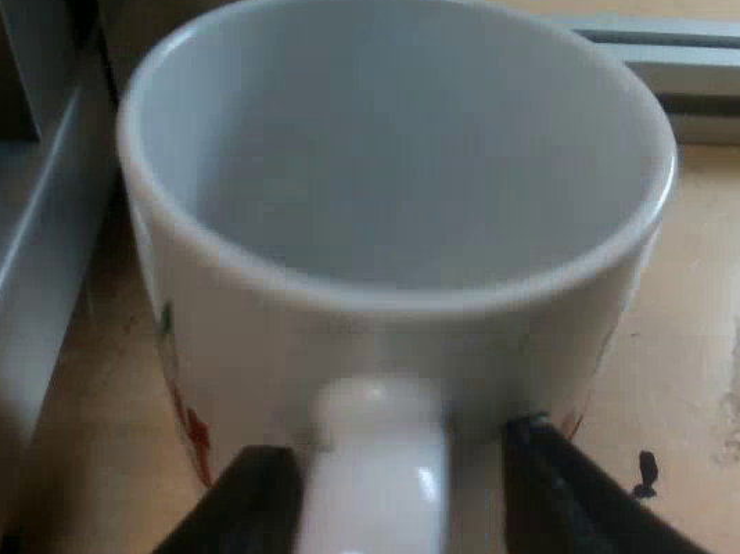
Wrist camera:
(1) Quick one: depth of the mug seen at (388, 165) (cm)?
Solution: 17.6 cm.
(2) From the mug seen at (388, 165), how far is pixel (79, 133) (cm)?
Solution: 8.2 cm.
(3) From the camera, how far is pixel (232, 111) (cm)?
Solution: 15.3 cm.
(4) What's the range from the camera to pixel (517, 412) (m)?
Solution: 0.121 m.
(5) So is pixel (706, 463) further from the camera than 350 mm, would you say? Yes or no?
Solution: No.
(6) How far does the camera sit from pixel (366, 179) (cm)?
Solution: 17.8 cm.
